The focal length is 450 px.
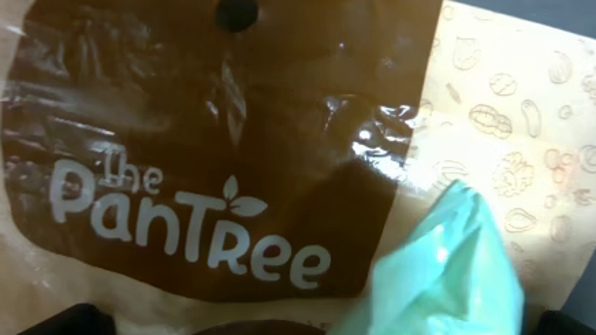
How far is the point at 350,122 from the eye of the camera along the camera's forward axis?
0.287 ft

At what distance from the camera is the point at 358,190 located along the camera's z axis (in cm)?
8.8

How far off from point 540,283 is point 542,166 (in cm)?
2.4

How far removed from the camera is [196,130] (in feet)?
0.302

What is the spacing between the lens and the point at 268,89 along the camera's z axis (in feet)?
0.295

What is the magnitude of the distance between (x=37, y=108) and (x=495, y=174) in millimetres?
96

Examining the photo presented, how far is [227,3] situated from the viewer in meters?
0.094

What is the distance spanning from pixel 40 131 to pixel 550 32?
10.6 cm

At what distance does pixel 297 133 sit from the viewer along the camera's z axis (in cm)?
8.8

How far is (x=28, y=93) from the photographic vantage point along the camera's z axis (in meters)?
0.096

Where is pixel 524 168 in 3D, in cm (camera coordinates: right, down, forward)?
(4.5, 0.0, 8.6)

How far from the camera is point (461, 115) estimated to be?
8.7cm

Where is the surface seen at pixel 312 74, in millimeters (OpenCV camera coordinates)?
(3, -19, 89)

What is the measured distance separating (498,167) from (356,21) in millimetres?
41

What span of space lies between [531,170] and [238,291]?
6.4cm

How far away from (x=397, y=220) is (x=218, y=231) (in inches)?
1.43

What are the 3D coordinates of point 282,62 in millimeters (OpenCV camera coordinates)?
(-3, -21, 90)

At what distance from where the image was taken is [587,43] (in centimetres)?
8.3
